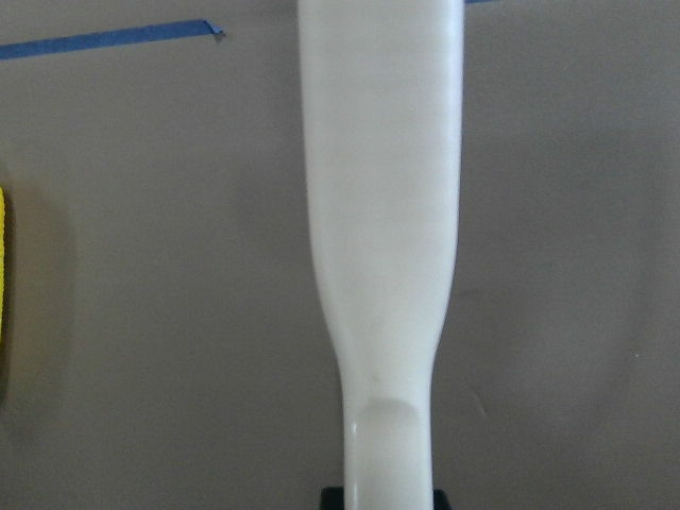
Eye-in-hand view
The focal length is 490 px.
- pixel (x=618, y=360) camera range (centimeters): 27.8
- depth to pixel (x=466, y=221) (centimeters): 28.9
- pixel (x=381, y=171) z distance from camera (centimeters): 12.0
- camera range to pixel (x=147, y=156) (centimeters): 32.4
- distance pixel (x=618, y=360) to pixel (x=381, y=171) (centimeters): 23.1
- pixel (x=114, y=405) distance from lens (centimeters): 34.3
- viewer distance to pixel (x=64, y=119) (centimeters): 33.4
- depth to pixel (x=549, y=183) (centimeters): 27.8
